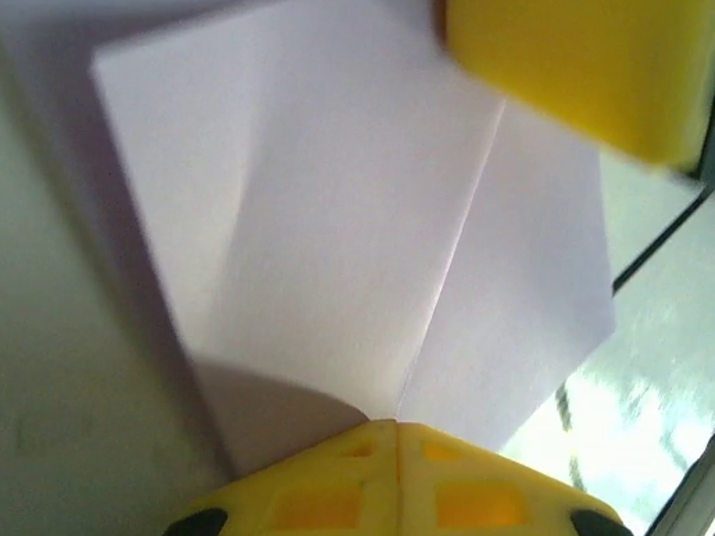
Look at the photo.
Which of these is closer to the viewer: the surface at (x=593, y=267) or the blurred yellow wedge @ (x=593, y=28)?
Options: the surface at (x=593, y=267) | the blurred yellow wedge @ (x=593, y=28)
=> the blurred yellow wedge @ (x=593, y=28)
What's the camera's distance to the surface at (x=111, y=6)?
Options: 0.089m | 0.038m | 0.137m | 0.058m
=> 0.058m
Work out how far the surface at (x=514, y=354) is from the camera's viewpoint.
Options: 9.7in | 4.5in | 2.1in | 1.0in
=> 4.5in
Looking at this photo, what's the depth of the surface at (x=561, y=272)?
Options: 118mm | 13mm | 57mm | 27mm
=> 118mm
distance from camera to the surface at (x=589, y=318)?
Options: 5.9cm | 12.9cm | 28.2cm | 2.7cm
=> 12.9cm
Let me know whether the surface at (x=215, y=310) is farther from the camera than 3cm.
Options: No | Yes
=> Yes
